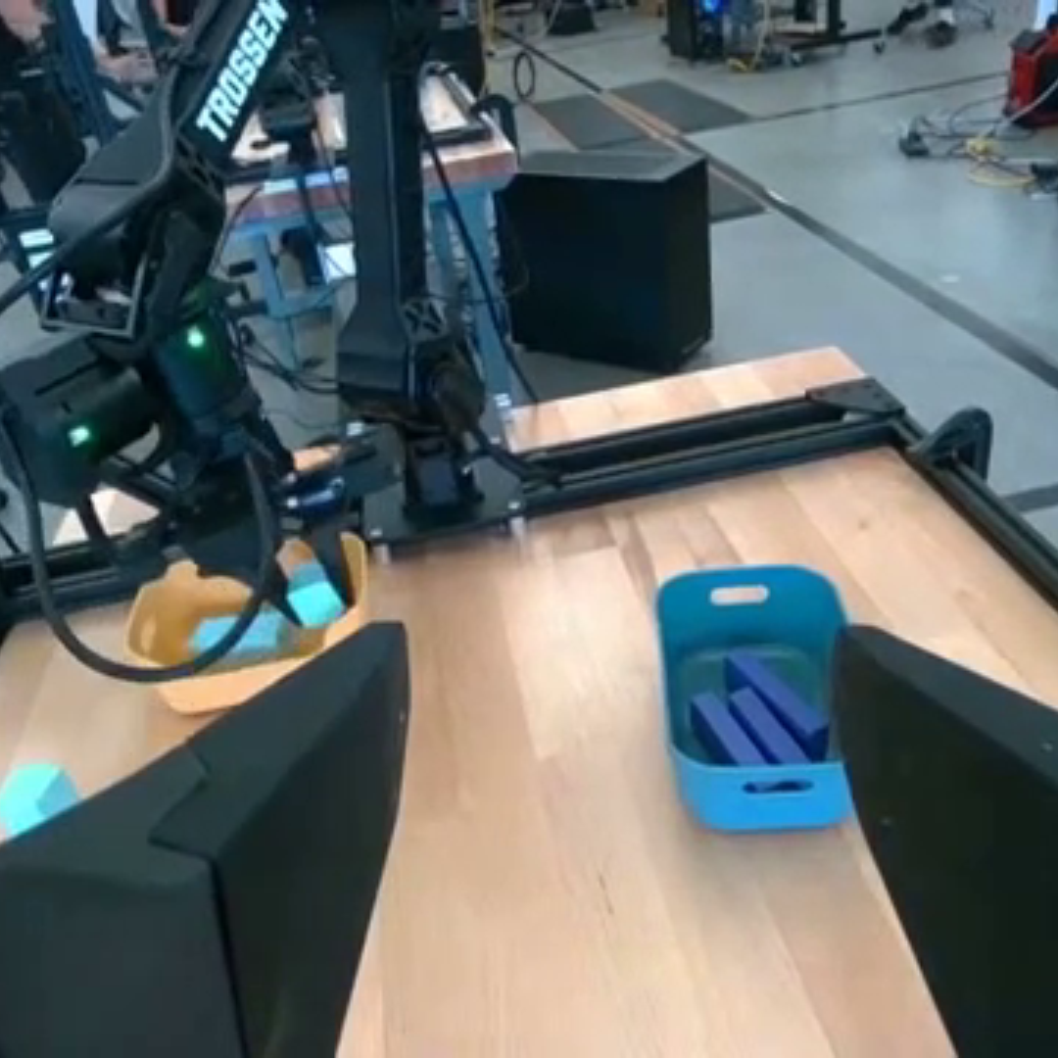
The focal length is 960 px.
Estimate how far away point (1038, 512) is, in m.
2.025
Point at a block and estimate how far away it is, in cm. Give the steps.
Position in the image: (747, 674)
Edge pixels: (728, 658), (826, 742)
Size in pixels = √((826 − 728)² + (742 − 658)²) = 129 px
Actual size ≈ 7.4 cm
Depth = focal length × actual size ÷ size in pixels = 960 × 7.4 ÷ 129 = 55.1 cm
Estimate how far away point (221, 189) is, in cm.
49.8
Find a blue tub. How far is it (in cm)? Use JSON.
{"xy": [753, 606], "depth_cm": 57.9}
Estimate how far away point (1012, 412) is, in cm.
237.8
